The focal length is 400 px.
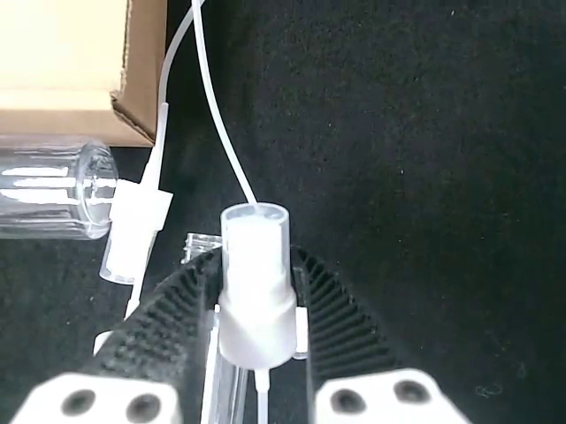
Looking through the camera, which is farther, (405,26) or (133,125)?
(405,26)

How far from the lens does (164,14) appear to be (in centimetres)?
18.0

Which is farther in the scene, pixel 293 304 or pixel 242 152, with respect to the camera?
pixel 242 152

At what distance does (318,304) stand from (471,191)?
4.18 inches

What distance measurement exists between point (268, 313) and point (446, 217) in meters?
0.099

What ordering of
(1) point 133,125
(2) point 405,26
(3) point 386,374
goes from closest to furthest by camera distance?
(3) point 386,374
(1) point 133,125
(2) point 405,26

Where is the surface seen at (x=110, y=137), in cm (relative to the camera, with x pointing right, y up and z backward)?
(-6.8, 2.8, -16.3)

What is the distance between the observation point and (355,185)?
176 mm

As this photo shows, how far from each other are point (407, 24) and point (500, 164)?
75 mm

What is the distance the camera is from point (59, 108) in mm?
133

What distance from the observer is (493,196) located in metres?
0.175

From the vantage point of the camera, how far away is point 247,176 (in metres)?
0.177

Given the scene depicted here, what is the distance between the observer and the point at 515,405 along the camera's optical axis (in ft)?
0.550

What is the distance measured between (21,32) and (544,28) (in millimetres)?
214

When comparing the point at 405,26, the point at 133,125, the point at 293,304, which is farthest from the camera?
the point at 405,26

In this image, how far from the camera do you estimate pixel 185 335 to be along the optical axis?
3.73 inches

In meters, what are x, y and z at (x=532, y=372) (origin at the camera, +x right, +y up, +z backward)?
(0.107, -0.070, -0.169)

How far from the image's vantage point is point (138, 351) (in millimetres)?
89

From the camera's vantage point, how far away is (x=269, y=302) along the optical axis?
116 millimetres

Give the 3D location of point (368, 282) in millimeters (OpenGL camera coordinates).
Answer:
(39, -33, -173)

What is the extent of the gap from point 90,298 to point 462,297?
15.8 cm

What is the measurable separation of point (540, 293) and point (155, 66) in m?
0.189

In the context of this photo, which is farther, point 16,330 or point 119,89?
point 16,330
